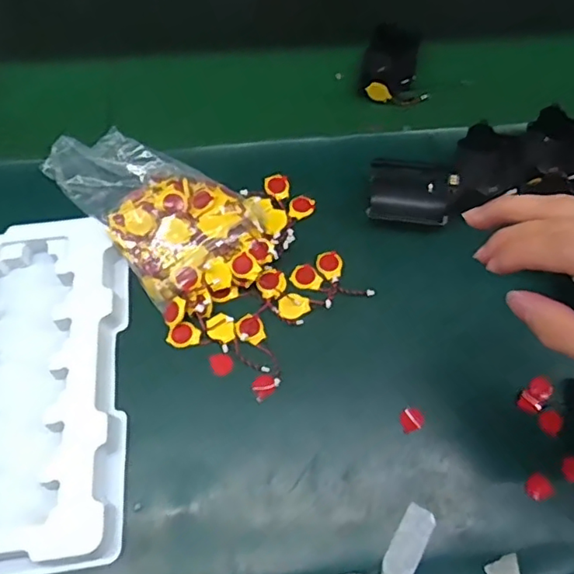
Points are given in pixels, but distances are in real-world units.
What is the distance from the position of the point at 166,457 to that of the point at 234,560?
0.270 ft

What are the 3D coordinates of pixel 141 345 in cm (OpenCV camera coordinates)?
(-10.6, 4.3, 43.7)

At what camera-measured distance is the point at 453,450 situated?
0.386 m

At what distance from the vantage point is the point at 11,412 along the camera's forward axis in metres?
0.427

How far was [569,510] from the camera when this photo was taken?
0.359 metres

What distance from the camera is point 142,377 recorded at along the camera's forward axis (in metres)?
0.427

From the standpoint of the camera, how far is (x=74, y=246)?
17.98 inches

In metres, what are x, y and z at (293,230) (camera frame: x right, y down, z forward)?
(0.007, -0.046, 0.468)

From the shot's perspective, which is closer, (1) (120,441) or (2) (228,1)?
(1) (120,441)

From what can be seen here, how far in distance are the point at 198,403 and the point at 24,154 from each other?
26.6 centimetres

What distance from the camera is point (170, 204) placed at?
1.462 ft

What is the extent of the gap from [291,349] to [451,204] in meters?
0.164

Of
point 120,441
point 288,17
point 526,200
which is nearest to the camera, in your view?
point 526,200

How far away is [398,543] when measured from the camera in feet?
1.205

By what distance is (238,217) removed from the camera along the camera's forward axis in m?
0.450

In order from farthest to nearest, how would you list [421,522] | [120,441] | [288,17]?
[288,17]
[120,441]
[421,522]

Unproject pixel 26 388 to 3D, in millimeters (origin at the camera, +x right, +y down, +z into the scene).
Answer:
(-188, 74, 438)

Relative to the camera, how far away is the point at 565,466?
0.374 m

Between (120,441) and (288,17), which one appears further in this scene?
(288,17)

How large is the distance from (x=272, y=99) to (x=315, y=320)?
0.294 m

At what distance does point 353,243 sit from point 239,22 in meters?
1.039

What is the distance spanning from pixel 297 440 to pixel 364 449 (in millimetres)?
47

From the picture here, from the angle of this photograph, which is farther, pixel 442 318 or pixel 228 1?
pixel 228 1
